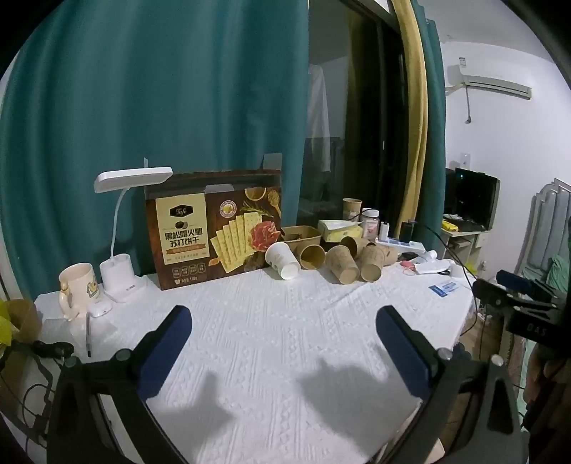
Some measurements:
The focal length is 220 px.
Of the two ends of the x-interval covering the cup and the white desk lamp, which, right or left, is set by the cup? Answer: Right
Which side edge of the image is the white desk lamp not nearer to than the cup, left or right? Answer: Right
